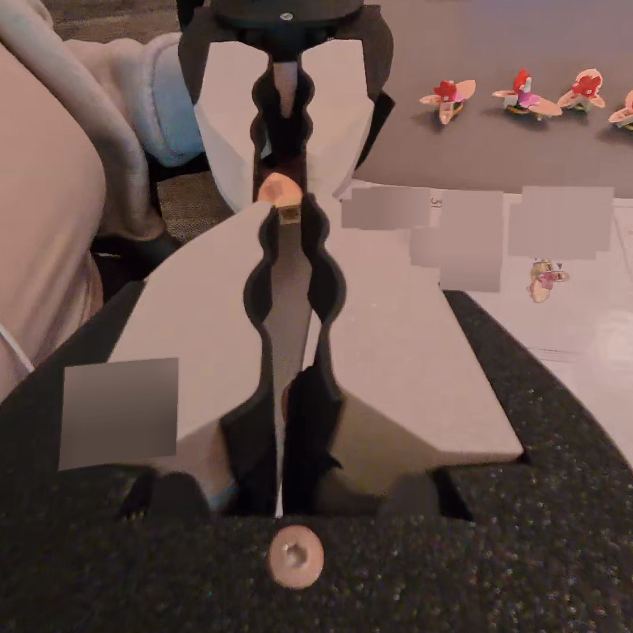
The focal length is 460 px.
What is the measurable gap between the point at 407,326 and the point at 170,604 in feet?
0.178

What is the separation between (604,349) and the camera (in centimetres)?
21.9

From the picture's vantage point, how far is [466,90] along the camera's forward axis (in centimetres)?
29.9

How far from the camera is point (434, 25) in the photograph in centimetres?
35.6

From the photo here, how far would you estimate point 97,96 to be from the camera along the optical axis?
0.275 meters

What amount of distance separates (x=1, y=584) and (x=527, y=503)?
0.204 ft

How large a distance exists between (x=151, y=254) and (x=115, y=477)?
32.7cm

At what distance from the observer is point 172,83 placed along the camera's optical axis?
0.286 meters

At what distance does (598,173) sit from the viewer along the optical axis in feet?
0.872

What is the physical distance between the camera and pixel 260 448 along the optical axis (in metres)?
0.079

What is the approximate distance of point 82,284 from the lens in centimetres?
27.6

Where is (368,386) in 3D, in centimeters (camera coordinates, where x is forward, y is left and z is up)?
(7.6, -0.8, -1.0)

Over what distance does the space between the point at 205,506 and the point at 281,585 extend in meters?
0.014

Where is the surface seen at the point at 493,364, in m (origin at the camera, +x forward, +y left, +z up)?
(0.080, -0.029, -0.007)

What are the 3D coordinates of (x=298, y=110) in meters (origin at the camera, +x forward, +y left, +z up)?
(0.207, 0.009, 0.101)

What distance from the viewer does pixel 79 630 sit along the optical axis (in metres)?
0.049
